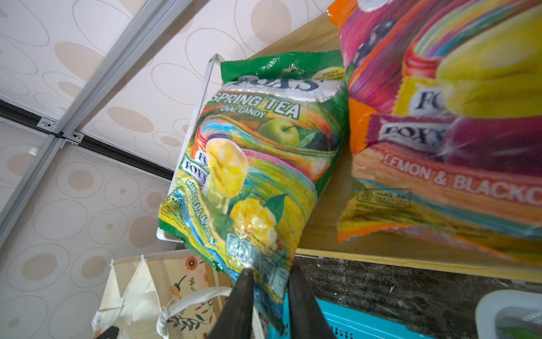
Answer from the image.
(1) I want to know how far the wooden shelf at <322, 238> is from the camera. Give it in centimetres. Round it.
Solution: 11
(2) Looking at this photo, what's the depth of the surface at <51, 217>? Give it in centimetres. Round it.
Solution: 52
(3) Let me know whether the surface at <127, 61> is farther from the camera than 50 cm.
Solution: no
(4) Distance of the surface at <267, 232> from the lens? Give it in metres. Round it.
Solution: 0.08
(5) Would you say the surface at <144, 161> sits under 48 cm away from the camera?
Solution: no
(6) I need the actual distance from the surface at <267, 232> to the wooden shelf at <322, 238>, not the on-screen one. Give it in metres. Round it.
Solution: 0.04
